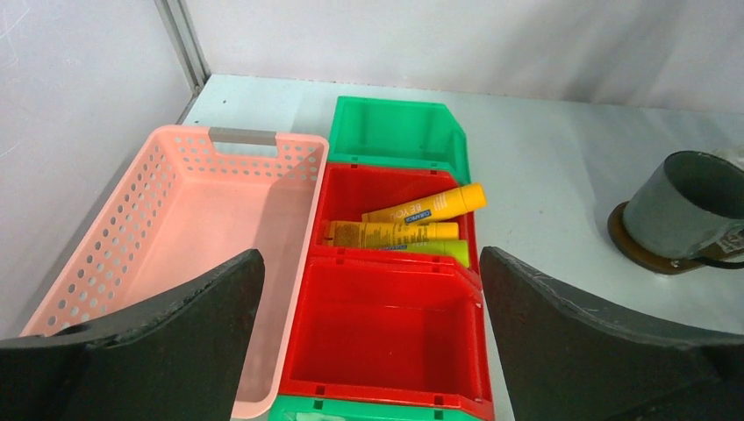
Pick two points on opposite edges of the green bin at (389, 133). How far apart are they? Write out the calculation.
True size ~ 17.9 cm
Edges: (333, 123), (466, 146)
Size in the image = sqrt((466 - 333)**2 + (146 - 123)**2) = 135 px
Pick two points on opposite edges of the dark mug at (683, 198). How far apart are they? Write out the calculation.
True size ~ 11.4 cm
Edges: (683, 151), (683, 258)
Size in the image = 258 - 151 = 107 px
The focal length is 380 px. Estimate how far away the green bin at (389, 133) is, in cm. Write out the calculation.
Depth = focal length * true size / size in the image = 380 * 17.9 / 135 = 50.4 cm
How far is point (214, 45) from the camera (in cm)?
62.5
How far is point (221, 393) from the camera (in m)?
0.109
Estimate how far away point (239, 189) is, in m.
0.494
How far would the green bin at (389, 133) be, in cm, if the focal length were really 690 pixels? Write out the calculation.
Depth = focal length * true size / size in the image = 690 * 17.9 / 135 = 91.5 cm
